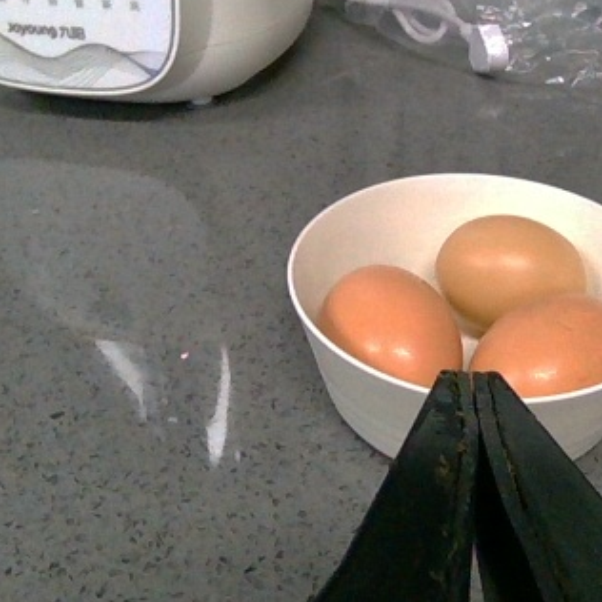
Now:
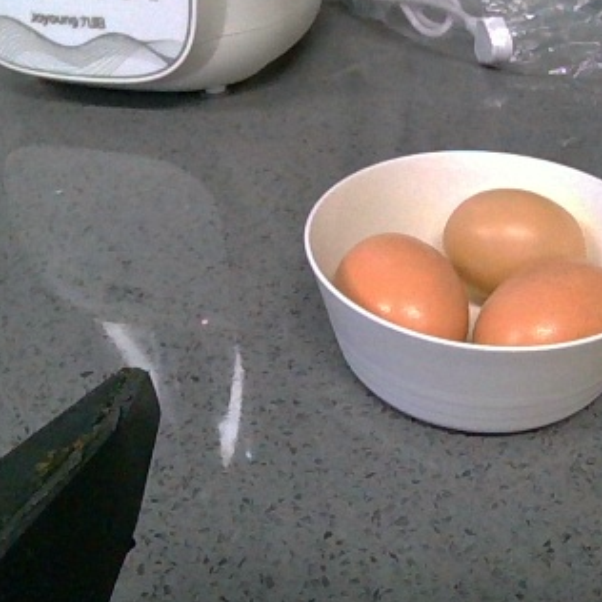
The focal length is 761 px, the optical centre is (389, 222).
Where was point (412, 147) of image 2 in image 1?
[404, 163]
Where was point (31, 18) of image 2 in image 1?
[8, 28]
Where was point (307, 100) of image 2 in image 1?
[296, 111]
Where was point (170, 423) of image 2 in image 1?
[144, 471]
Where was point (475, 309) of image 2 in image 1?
[469, 344]
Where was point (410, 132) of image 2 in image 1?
[403, 146]
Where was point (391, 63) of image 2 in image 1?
[383, 72]
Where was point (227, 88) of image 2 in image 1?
[213, 99]
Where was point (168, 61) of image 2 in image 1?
[151, 73]
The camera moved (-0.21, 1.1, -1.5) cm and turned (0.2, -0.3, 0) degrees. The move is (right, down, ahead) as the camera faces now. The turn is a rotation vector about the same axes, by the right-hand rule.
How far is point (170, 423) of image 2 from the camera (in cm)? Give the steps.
In image 1: (144, 471)
Lens distortion: small
Corrected for the turn = (144, 471) rotated by (-0.2, 0.3, 0) degrees = (148, 474)
Disparity in y = 474 − 423 = 51 px
Pixels from centre = 474 − 222 = 252 px
Depth = (focal length × move down − pixels from centre × move ahead) ÷ disparity = (761 × 1.1 − 252 × (-1.5)) ÷ 51 = (837.1 − (-378)) ÷ 51 = 1215.1 ÷ 51 = 23.8 cm
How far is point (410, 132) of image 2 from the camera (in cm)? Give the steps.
In image 1: (403, 146)
Lens distortion: small
Corrected for the turn = (403, 146) rotated by (-0.2, 0.3, 0) degrees = (407, 149)
Disparity in y = 149 − 132 = 17 px
Pixels from centre = 149 − 222 = -73 px
Depth = (focal length × move down − pixels from centre × move ahead) ÷ disparity = (761 × 1.1 − (-73) × (-1.5)) ÷ 17 = (837.1 − 109.5) ÷ 17 = 727.6 ÷ 17 = 42.8 cm
